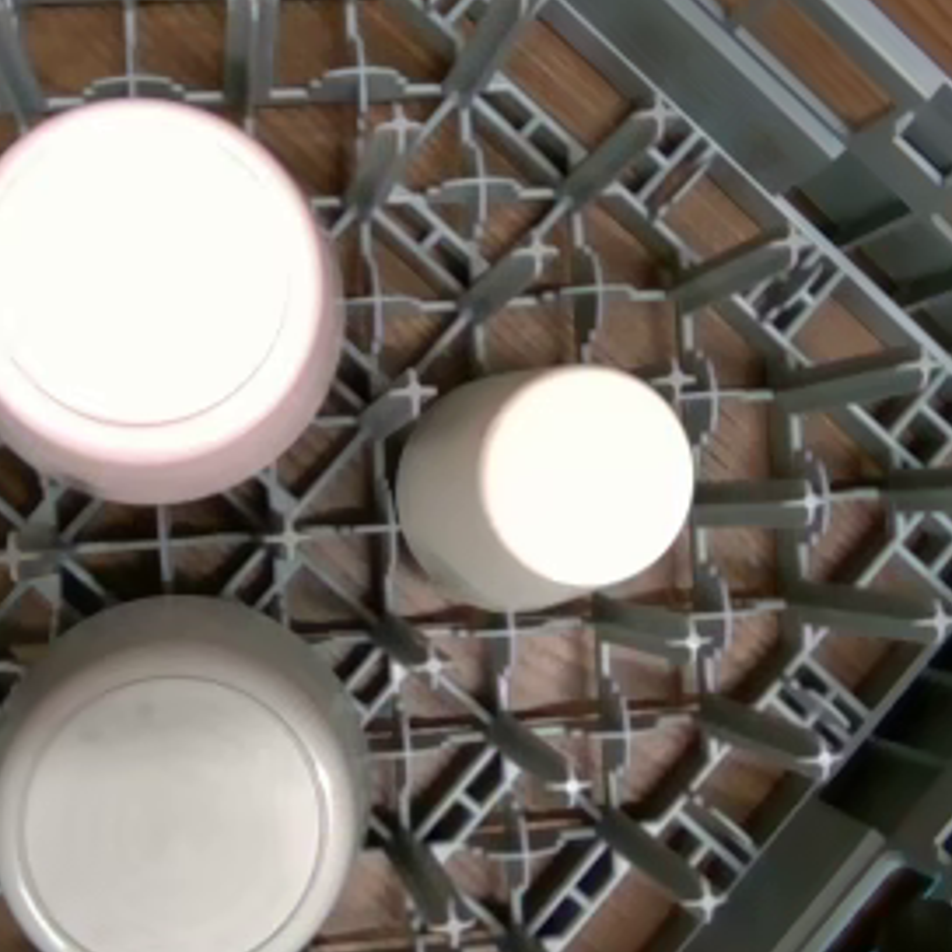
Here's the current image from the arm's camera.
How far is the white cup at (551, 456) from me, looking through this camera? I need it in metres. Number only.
0.290
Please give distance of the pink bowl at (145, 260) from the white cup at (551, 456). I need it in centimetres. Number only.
11.8
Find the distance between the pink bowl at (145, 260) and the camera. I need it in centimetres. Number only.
29.9
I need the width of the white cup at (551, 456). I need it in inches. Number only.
2.3
